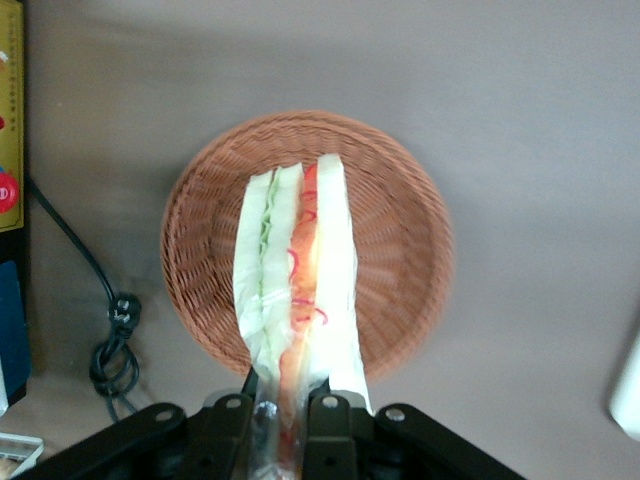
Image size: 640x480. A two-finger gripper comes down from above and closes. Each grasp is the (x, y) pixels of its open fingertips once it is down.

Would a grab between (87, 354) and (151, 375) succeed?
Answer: Yes

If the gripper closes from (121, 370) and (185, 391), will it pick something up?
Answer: No

